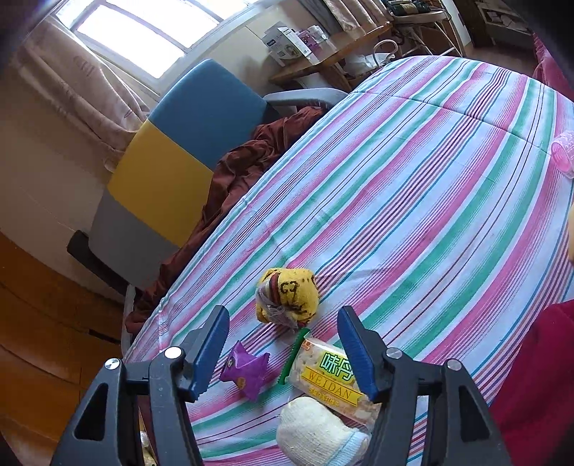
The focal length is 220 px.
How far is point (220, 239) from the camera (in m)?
0.41
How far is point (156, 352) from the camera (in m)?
0.40
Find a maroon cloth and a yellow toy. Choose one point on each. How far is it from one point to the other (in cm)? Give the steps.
Maroon cloth: at (240, 169), depth ≈ 56.4 cm
Yellow toy: at (287, 293), depth ≈ 19.7 cm
Offset across the image ≈ 28.6 cm
Depth offset = 56.4 − 19.7 = 36.7 cm
Straight-line distance = √(offset across the image² + depth offset²) = √(28.6² + 36.7²) = 46.5 cm
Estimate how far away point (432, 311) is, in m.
0.14
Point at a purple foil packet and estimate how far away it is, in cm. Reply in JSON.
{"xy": [246, 369], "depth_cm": 20.0}
